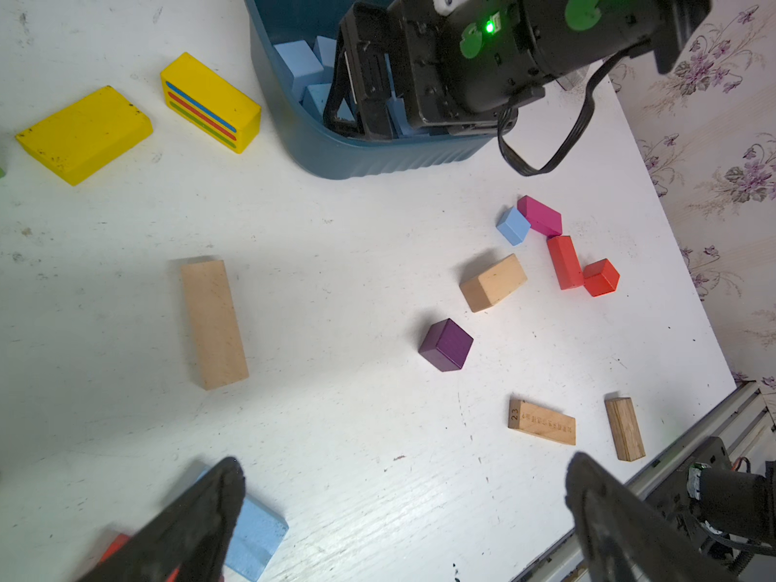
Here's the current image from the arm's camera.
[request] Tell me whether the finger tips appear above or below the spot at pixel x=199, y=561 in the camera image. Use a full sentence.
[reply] In the camera image, the finger tips are above the spot at pixel x=199, y=561.
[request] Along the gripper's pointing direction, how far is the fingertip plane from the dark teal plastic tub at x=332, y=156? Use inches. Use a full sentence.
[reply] The approach depth from the fingertips to the dark teal plastic tub at x=332, y=156 is about 7.7 in.
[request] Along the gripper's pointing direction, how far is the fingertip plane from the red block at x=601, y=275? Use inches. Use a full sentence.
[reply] The approach depth from the fingertips to the red block at x=601, y=275 is about 11.6 in.
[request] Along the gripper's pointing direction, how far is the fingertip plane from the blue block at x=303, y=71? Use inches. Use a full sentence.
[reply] The approach depth from the fingertips to the blue block at x=303, y=71 is about 9.8 in.
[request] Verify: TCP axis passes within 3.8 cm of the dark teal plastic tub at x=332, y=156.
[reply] No
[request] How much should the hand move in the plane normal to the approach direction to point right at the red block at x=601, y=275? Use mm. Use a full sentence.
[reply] The alignment correction needed for the red block at x=601, y=275 in the end effector's frame is 236 mm to the right and 80 mm down.
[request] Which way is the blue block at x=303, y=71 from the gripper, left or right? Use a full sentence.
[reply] To center on the blue block at x=303, y=71, the arm must translate left.
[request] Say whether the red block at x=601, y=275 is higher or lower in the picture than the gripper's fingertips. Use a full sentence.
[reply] The red block at x=601, y=275 is higher in the picture.
